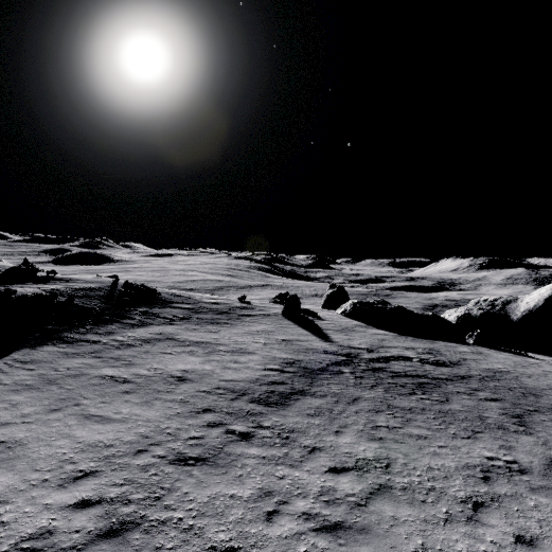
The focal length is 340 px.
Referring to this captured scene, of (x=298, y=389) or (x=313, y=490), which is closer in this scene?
(x=313, y=490)

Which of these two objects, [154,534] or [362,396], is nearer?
[154,534]

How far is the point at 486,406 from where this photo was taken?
42.4 ft

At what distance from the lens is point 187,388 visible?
13269 millimetres

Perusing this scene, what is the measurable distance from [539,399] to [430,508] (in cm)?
1015

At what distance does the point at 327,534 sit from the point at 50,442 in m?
7.77

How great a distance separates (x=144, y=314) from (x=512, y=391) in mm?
22213

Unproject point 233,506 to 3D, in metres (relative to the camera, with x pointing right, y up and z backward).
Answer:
(-0.92, -5.08, -7.08)

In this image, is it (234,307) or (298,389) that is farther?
(234,307)

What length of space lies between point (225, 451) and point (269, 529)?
2923mm

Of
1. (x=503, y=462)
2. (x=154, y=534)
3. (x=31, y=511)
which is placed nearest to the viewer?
(x=154, y=534)

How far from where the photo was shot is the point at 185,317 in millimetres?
24753

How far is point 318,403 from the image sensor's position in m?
12.5

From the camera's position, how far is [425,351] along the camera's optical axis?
801 inches

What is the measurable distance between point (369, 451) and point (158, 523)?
586 cm

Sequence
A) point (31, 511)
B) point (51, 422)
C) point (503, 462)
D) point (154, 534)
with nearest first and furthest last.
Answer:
point (154, 534) → point (31, 511) → point (503, 462) → point (51, 422)

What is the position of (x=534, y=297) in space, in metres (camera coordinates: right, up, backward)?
(23.18, -2.12, -29.60)

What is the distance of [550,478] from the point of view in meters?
8.61

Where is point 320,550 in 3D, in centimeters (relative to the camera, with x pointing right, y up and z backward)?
(85, -524, -606)

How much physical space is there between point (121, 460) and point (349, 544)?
5908 mm

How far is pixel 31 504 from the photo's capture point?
6.90 meters

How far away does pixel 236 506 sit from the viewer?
7086 mm

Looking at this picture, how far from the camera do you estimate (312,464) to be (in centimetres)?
873
